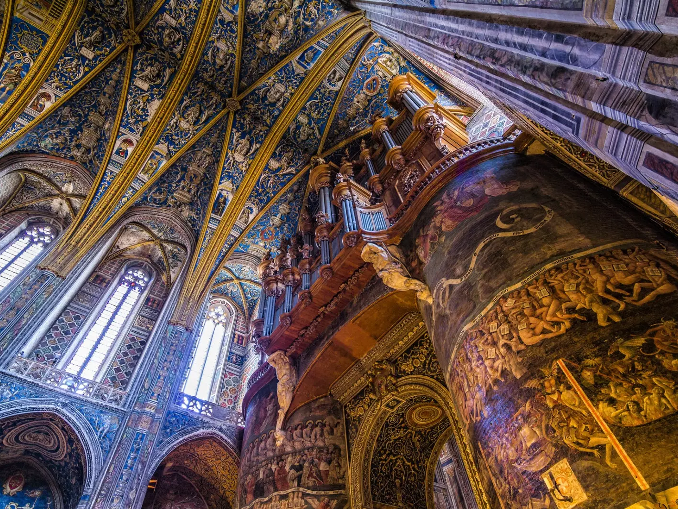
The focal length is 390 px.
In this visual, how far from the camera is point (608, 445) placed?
8.34 feet

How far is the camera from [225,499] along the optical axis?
897 cm

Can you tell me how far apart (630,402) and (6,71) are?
12.8 meters

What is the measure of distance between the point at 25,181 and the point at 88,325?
4.72 meters

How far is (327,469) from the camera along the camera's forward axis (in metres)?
6.19

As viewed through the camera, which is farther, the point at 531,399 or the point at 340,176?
the point at 340,176

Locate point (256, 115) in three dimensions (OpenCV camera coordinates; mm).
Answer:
(-2488, -4210, 11751)

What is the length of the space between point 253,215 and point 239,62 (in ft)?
14.2

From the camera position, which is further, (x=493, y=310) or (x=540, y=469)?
(x=493, y=310)

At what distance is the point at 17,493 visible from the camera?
291 inches

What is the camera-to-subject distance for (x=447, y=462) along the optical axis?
12729 mm

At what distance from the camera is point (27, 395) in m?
7.09

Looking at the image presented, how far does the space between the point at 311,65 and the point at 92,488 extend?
10.9 metres

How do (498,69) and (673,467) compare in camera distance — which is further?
(498,69)

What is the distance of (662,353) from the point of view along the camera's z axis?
2.65 meters

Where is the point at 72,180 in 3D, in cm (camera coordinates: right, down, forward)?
(-759, -210, 1096)

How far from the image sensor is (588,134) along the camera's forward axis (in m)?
2.23

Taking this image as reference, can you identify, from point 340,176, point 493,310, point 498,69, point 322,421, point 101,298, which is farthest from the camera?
point 101,298

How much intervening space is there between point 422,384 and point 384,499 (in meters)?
1.87

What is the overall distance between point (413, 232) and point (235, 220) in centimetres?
744

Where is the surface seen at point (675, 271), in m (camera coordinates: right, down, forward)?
(2.59, 0.13, 3.05)

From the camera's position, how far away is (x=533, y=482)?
2.85m

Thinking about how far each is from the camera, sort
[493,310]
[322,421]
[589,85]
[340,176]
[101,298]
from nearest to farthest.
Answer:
[589,85] → [493,310] → [322,421] → [340,176] → [101,298]
